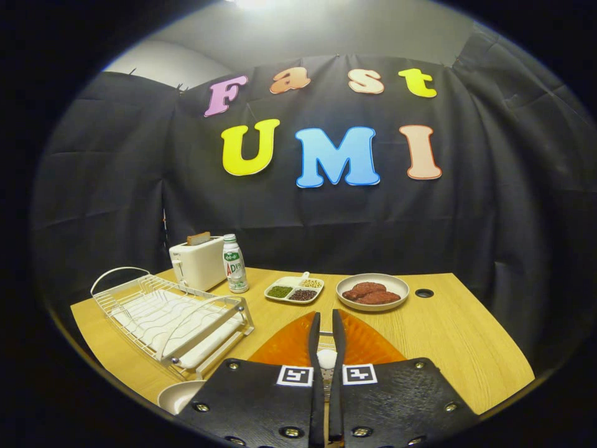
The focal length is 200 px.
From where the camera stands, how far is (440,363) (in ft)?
0.624

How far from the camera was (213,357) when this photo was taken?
0.855ft

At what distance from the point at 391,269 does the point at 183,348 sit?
812 mm

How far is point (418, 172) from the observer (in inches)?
28.42

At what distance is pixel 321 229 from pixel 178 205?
79.1 cm

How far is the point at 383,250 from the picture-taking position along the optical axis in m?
0.786

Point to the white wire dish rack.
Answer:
[175,317]

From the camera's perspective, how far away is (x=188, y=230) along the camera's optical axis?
38.35 inches

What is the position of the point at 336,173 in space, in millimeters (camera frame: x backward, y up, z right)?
(-803, 237, 152)

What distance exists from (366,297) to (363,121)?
79.7cm

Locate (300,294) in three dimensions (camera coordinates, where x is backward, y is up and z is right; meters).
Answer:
(-0.532, -0.222, 0.000)

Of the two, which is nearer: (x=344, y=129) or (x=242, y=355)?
(x=242, y=355)

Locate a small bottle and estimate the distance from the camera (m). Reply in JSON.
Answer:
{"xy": [234, 264], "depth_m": 0.567}

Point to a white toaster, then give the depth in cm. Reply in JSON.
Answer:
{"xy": [198, 262], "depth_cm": 55.2}

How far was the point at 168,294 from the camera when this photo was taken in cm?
51.9

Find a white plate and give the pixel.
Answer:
(178, 396)

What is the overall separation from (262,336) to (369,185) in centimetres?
71.7

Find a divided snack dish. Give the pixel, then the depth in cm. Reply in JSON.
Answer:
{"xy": [294, 289], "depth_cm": 55.8}

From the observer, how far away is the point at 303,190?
2.755 feet

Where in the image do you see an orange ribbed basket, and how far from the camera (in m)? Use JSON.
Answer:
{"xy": [289, 345], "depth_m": 0.092}

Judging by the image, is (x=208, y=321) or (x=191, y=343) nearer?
(x=191, y=343)

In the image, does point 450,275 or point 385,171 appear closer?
point 450,275

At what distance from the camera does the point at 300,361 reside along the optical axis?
0.076 m
